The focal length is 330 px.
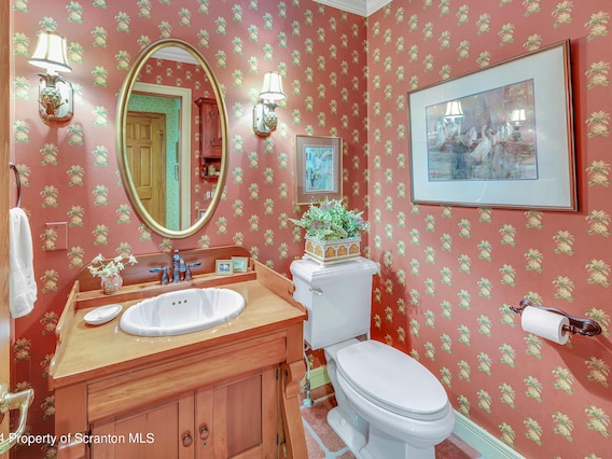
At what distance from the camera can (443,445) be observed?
177 centimetres

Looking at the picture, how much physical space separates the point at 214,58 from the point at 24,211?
46.5 inches

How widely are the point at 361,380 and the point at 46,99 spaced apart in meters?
1.86

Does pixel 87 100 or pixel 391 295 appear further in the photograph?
pixel 391 295

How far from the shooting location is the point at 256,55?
194 cm

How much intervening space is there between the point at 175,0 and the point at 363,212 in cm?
168

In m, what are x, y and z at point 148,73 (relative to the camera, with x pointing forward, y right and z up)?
(1.66, -0.79, 0.78)

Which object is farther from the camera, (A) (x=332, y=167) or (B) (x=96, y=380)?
(A) (x=332, y=167)

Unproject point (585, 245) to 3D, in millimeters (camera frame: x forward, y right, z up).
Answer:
(1305, 1125, -63)

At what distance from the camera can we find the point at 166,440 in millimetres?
1236

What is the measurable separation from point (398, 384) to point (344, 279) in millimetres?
642

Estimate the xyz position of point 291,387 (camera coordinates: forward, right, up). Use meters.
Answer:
(1.44, -0.06, -0.69)

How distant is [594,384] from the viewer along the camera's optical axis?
51.0 inches

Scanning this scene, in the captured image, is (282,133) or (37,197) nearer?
(37,197)

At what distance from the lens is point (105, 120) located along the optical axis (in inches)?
62.5

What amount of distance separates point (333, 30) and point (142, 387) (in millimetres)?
2290

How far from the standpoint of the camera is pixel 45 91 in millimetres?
1416

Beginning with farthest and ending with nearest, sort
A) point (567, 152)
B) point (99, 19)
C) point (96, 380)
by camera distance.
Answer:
point (99, 19) > point (567, 152) > point (96, 380)

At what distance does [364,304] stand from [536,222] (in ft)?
3.35

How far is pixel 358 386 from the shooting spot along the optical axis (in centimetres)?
150

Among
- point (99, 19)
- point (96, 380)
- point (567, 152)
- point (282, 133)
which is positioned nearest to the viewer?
point (96, 380)

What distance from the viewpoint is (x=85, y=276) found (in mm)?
1569

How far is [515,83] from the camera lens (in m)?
1.47
